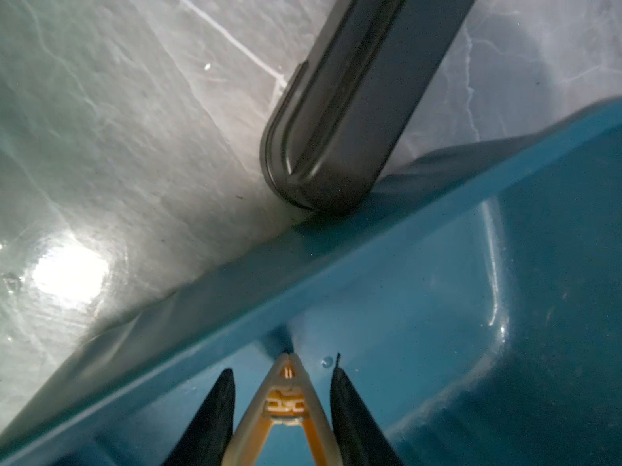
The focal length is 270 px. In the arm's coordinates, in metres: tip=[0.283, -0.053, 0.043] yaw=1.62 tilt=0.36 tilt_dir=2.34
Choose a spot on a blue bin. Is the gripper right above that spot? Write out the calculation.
Blue bin: at (485, 293)
Where the gripper would land: (285, 382)
Gap right in the picture ~ 0.128 m
Gap up in the picture ~ 0.004 m
Picture right, in the arm's axes = (cos(yaw), sin(yaw)) = (cos(1.62), sin(1.62)) = (-0.049, 0.999)
Picture up, in the arm's axes = (-sin(yaw), cos(yaw)) = (-0.999, -0.049)
Move = gap right * picture right + gap up * picture up = 0.128 * (-0.049, 0.999) + 0.004 * (-0.999, -0.049) = (-0.010, 0.128) m
Goal = tip + move = (0.283, -0.053) + (-0.010, 0.128) = (0.273, 0.075) m
Length of the move = sqrt((-0.010)**2 + 0.128**2) = 0.128 m
Lined up (within 0.02 m)? 0.128 >= 0.02, so no
